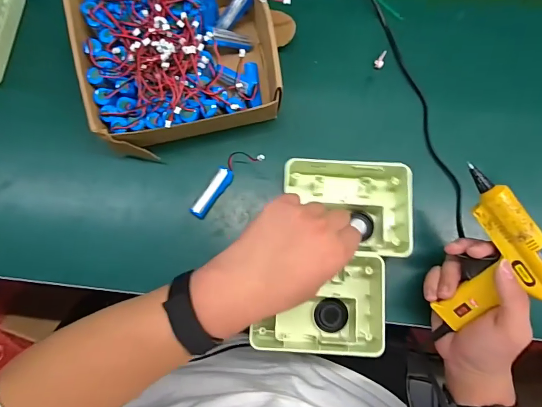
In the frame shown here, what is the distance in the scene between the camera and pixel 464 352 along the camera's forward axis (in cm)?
38.8

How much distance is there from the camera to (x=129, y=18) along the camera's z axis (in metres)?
0.427

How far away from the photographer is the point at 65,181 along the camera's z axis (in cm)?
47.0

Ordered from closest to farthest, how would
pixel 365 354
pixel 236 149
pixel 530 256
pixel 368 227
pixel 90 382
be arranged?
pixel 90 382
pixel 530 256
pixel 365 354
pixel 368 227
pixel 236 149

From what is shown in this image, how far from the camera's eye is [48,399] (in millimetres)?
300

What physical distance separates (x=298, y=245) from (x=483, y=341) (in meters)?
0.213

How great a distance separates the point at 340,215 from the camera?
369 millimetres

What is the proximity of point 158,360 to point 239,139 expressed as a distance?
288 millimetres

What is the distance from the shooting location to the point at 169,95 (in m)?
0.415

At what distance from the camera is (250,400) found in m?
0.414

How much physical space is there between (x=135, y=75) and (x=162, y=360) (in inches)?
11.57

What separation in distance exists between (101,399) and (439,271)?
0.351 meters

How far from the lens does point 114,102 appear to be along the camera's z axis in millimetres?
421

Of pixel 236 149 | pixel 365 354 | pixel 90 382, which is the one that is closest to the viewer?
pixel 90 382

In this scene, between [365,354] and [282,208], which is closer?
[282,208]

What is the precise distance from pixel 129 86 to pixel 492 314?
44.4cm

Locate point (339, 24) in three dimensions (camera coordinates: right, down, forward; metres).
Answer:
(0.092, -0.242, 0.513)

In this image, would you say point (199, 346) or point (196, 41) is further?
point (196, 41)

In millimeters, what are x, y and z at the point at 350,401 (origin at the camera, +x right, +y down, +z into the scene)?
(102, 254, 485)

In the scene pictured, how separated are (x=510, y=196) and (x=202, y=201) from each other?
32.2 centimetres

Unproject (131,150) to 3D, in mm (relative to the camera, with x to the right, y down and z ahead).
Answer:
(-161, -61, 439)

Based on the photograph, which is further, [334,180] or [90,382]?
[334,180]

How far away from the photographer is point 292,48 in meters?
0.507
